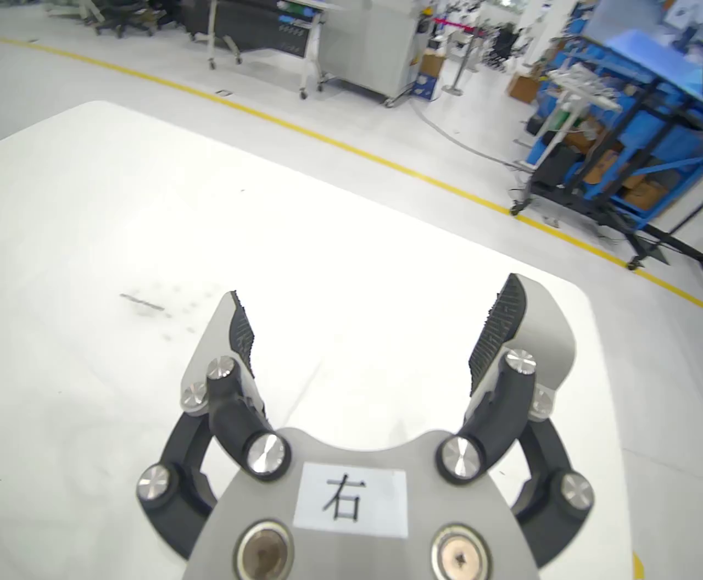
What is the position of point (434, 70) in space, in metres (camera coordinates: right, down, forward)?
(0.814, -2.115, 2.554)

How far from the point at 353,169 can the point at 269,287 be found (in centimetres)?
154.4

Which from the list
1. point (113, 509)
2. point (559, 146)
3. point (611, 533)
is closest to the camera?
point (113, 509)

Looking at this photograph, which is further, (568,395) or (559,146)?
(559,146)

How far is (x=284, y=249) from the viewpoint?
327 millimetres

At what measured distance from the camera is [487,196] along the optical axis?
173.4cm

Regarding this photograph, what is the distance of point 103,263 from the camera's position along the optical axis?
0.274m

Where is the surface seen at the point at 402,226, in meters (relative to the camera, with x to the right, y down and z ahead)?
(0.074, -0.078, 0.390)

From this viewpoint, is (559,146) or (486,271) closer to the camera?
(486,271)

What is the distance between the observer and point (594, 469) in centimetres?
23.9

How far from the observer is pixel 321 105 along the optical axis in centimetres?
217.0

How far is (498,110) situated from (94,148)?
3589 mm

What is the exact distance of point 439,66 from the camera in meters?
2.508

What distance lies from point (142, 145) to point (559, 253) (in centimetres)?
191.0

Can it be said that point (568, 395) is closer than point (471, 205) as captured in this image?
Yes

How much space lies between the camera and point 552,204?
1810 mm

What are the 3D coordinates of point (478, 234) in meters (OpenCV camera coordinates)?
(0.708, -0.252, 1.471)

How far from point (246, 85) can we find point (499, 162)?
2.250m

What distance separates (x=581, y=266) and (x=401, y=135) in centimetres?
153.5

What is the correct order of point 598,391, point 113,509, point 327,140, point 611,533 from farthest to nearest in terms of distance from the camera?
point 327,140 → point 598,391 → point 611,533 → point 113,509

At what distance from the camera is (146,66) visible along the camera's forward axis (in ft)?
7.263

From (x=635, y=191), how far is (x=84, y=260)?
2.541 meters

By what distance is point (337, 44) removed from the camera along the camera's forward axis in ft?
7.112
